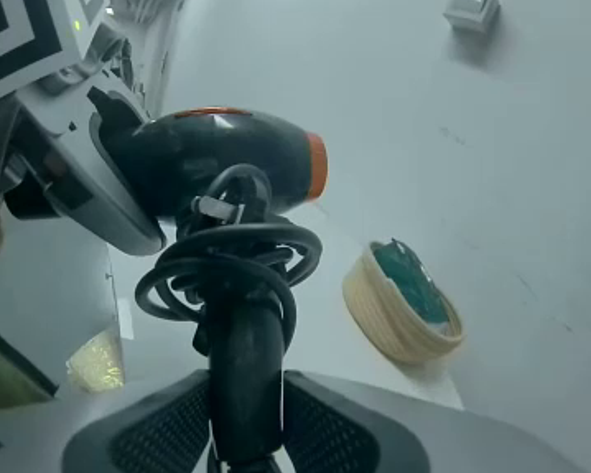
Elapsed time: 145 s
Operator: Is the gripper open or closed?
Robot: The gripper is closed around a handle.
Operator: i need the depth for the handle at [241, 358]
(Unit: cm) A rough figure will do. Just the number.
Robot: 9
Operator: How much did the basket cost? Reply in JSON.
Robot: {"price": null, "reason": "can't tell from the photo"}
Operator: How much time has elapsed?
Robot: The elapsed time is 145 s.
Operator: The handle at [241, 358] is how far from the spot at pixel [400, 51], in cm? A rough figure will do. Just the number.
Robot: 72
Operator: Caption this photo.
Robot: A robot gripper holds a black and orange hair dryer with its cord wrapped around it, near a woven basket.
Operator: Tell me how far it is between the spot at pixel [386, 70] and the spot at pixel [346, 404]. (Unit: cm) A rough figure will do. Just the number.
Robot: 71
